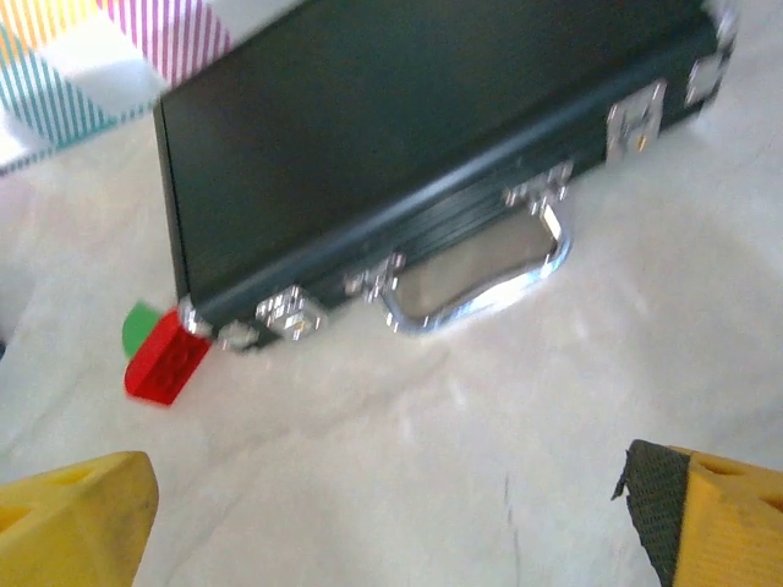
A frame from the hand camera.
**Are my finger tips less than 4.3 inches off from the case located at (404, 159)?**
no

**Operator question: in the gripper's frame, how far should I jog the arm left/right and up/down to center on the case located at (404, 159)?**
right by 0.3 inches and up by 1.1 inches

